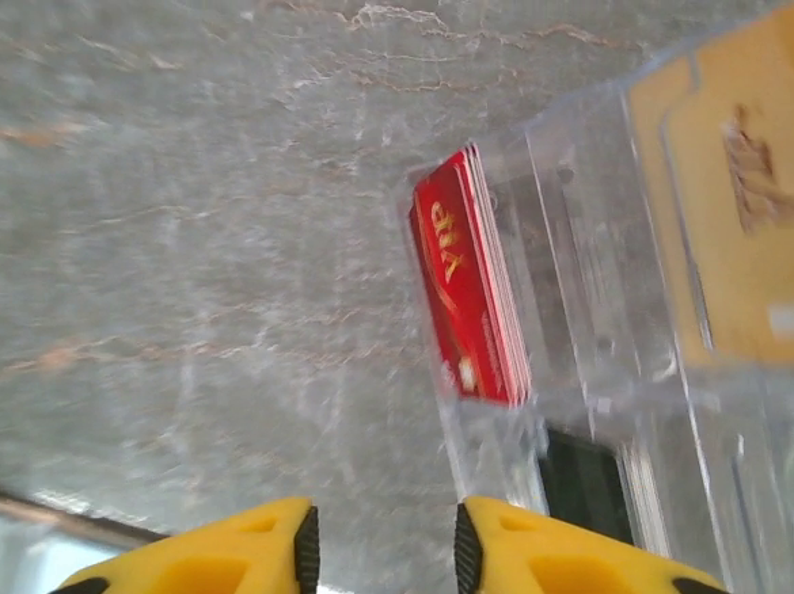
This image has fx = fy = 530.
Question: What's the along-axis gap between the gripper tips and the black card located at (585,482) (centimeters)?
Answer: The black card located at (585,482) is 6.3 centimeters ahead.

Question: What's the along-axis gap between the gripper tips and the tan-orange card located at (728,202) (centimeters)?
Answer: The tan-orange card located at (728,202) is 7.3 centimeters ahead.

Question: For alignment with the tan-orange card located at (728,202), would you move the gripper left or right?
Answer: Looks like right.

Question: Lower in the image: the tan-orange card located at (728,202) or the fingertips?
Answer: In the image, the fingertips appear lower than the tan-orange card located at (728,202).

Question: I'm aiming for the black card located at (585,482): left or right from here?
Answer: Right, as far as I can tell.

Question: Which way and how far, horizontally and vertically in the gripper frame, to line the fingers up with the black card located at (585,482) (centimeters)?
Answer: To line the gripper up with the black card located at (585,482) in its own frame, it should move 6.4 centimeters to the right and 5.0 centimeters down.

